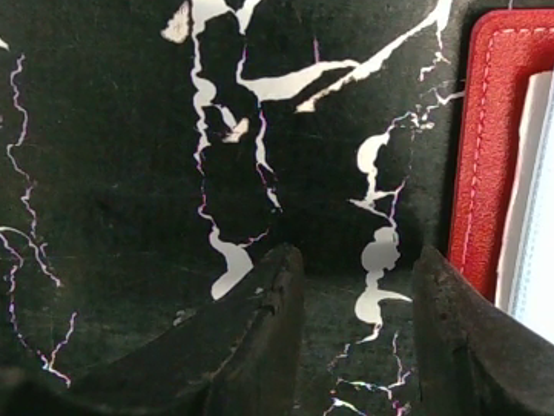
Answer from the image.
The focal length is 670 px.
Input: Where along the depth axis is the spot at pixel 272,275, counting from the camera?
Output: approx. 12.5 cm
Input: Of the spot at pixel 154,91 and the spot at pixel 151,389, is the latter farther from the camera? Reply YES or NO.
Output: NO
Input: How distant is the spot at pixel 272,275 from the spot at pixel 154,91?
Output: approx. 4.2 cm
